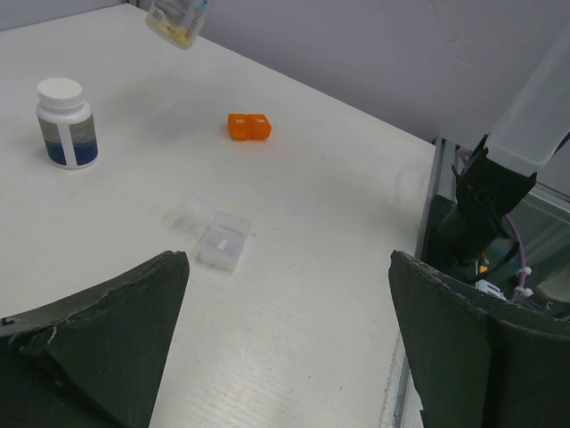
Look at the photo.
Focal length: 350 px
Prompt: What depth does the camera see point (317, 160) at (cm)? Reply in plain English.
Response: Point (317, 160) is at a depth of 52.3 centimeters.

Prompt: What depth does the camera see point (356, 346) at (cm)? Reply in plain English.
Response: Point (356, 346) is at a depth of 33.7 centimeters.

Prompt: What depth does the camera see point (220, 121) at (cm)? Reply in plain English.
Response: Point (220, 121) is at a depth of 52.7 centimeters.

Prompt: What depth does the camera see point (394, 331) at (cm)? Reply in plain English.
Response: Point (394, 331) is at a depth of 36.0 centimeters.

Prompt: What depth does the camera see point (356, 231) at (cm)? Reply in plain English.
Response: Point (356, 231) is at a depth of 44.4 centimeters.

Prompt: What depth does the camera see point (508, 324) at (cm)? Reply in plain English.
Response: Point (508, 324) is at a depth of 7.4 centimeters.

